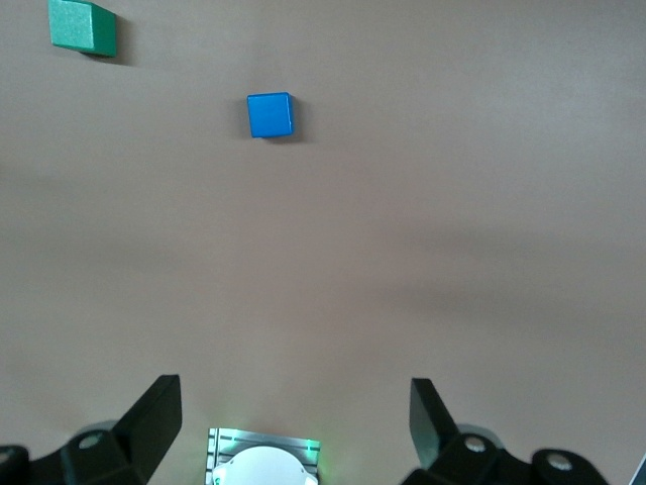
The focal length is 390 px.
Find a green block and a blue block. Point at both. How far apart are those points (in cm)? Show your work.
Green block: at (84, 27), depth ≈ 44.0 cm
Blue block: at (270, 108), depth ≈ 46.8 cm
Offset across the image ≈ 22.4 cm
Depth offset = 46.8 - 44.0 = 2.8 cm
Distance = √(offset across the image² + depth offset²) = √(22.4² + 2.8²) = 22.6 cm
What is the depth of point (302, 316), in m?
0.607
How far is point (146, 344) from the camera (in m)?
0.623
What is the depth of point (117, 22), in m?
0.482
